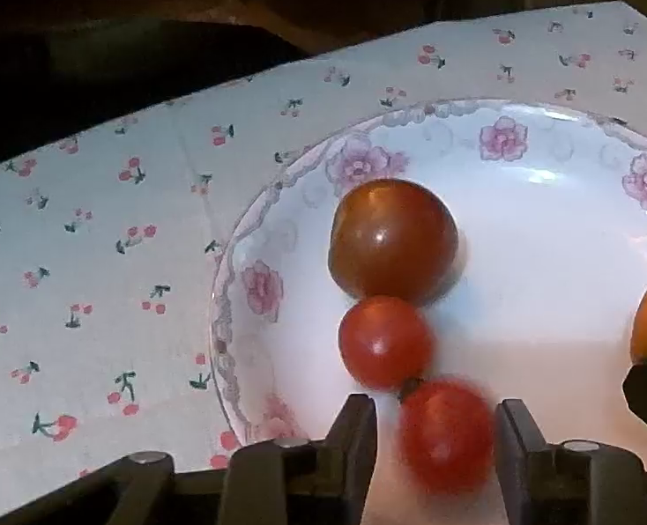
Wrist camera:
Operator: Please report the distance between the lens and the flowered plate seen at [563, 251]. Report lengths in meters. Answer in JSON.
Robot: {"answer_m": 0.226}
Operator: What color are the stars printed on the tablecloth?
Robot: They're not stars; the cloth has a cherry print.
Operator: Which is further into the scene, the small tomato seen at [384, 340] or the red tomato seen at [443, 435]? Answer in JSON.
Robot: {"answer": "small tomato"}
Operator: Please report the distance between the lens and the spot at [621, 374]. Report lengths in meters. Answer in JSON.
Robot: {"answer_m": 0.193}
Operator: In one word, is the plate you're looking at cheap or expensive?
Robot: Unknown
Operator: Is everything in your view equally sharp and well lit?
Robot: No, the image is a bit soft and grainy, and the area beyond the table is very dark.
